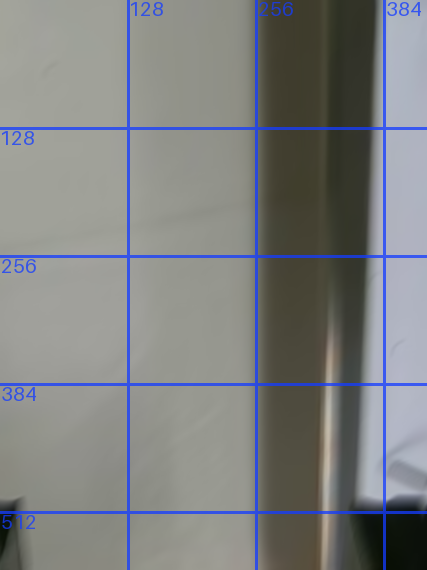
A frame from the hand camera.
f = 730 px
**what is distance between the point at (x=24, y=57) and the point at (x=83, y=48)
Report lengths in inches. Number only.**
0.5

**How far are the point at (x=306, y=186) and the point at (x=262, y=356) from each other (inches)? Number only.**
2.1

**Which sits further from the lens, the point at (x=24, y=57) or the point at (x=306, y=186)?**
point at (x=306, y=186)

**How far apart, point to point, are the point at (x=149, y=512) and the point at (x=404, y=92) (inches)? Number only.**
5.8

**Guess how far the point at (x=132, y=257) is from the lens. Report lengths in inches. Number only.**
7.6

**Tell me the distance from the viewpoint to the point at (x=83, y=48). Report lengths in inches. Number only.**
6.5

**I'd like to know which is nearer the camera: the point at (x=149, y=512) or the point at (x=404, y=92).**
point at (x=404, y=92)

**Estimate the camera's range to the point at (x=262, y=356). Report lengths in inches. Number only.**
8.7

